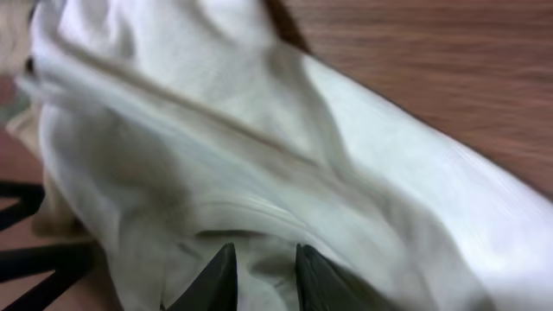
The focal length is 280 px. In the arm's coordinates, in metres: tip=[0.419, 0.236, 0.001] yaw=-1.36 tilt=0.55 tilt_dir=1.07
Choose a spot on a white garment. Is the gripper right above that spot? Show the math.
White garment: at (218, 143)
Spot straight below the gripper: (287, 244)
Error right in the picture ≈ -0.029 m
Error up in the picture ≈ 0.037 m
Picture right, in the arm's axes = (cos(yaw), sin(yaw)) = (cos(-1.36), sin(-1.36)) = (0.209, -0.978)
Picture up, in the arm's axes = (-sin(yaw), cos(yaw)) = (0.978, 0.209)
Move = error right × picture right + error up × picture up = -0.029 × (0.209, -0.978) + 0.037 × (0.978, 0.209) = (0.030, 0.036) m
New position = tip + move = (0.419, 0.236) + (0.030, 0.036) = (0.449, 0.272) m
Distance to move = √(0.030² + 0.036²) = 0.047 m
Lined up (within 0.02 m)? 0.047 ≥ 0.02, so no
